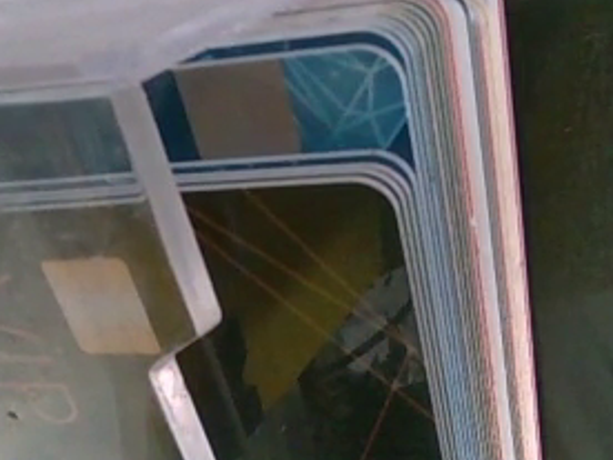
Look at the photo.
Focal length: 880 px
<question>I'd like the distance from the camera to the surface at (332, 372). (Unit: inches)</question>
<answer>2.9 in</answer>
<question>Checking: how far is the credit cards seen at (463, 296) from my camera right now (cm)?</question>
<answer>7.5 cm</answer>
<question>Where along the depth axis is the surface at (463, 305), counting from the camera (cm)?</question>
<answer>7.6 cm</answer>
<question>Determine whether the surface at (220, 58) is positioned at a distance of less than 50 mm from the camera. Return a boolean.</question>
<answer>false</answer>
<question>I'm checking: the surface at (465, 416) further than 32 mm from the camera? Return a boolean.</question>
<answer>true</answer>
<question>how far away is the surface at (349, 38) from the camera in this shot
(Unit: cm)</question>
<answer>6.2 cm</answer>
